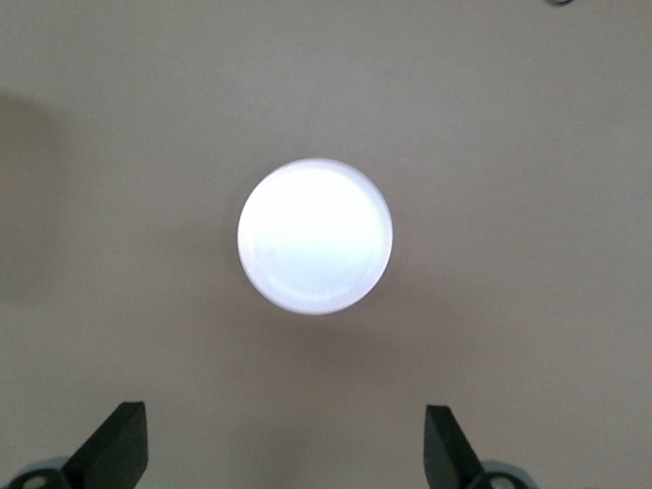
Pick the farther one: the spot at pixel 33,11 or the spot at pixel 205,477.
The spot at pixel 205,477.
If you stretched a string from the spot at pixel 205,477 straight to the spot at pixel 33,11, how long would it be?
626 mm.
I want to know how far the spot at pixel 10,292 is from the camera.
603 mm.
